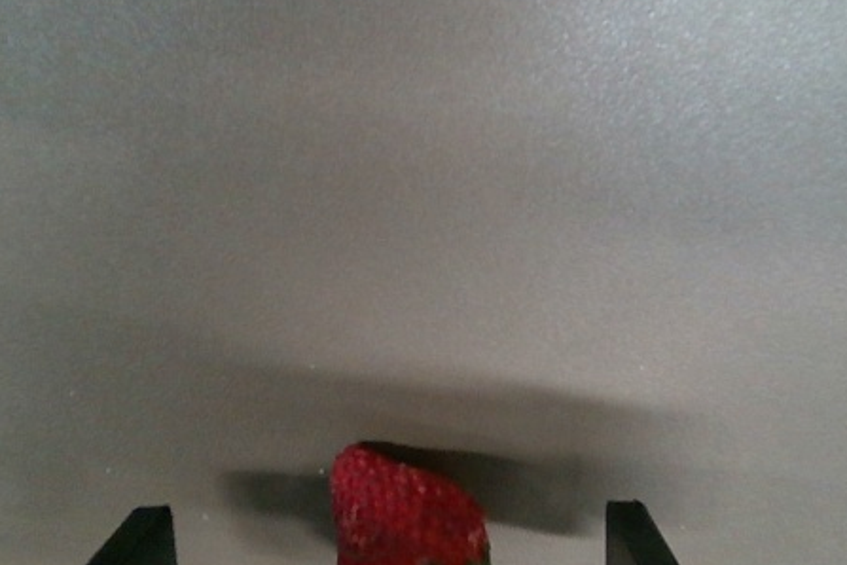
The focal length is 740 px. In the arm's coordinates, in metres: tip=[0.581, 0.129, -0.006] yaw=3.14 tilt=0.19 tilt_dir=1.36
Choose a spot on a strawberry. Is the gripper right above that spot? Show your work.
Strawberry: pixel (408, 524)
Where the gripper would land: (392, 518)
Error right in the picture ≈ 0.006 m
Error up in the picture ≈ 0.018 m
Picture right, in the arm's axes = (cos(yaw), sin(yaw)) = (cos(3.14), sin(3.14)) = (-1.000, 0.002)
Picture up, in the arm's axes = (-sin(yaw), cos(yaw)) = (-0.002, -1.000)
Move = error right × picture right + error up × picture up = 0.006 × (-1.000, 0.002) + 0.018 × (-0.002, -1.000) = (-0.006, -0.018) m
Target = tip + move = (0.581, 0.129) + (-0.006, -0.018) = (0.575, 0.111) m
Length of the move = √((-0.006)² + (-0.018)²) = 0.019 m
Lined up (within 0.02 m)? 0.019 < 0.02, so yes
